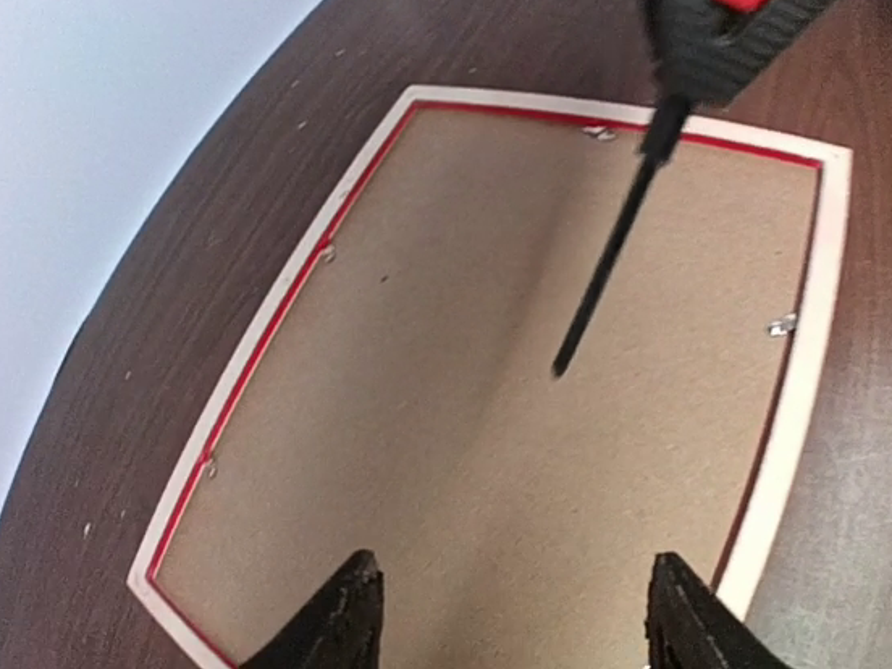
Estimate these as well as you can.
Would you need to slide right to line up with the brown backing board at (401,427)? nope
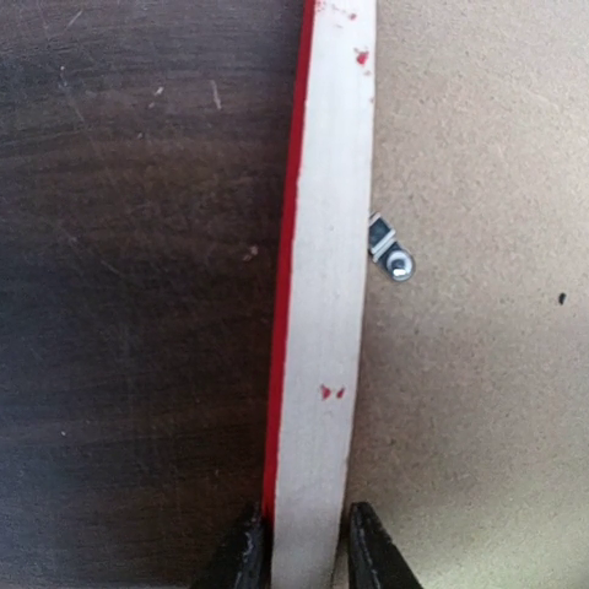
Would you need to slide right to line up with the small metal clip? yep
